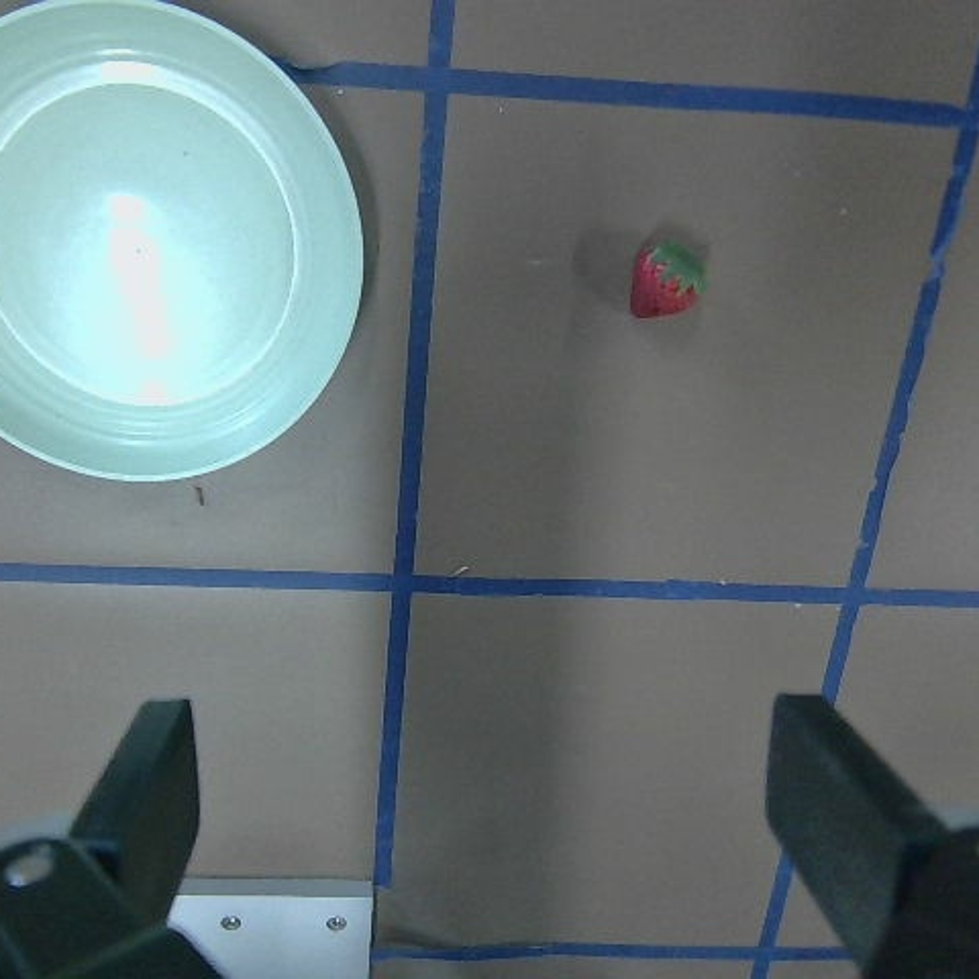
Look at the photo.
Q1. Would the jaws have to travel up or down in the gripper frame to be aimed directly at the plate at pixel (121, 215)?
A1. To aim directly at the plate at pixel (121, 215), the end effector must shift, in its own frame, up.

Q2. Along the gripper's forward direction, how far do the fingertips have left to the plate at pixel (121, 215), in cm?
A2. The gripper's remaining advance to be level with the plate at pixel (121, 215) is 27.2 cm.

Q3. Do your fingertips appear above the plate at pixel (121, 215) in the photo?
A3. No.

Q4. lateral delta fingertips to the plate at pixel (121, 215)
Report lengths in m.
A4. Measured left/right from the fingertips, the plate at pixel (121, 215) sits 0.142 m left.

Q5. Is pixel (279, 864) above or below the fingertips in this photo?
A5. Pixel (279, 864) appears below the fingertips in the photo.

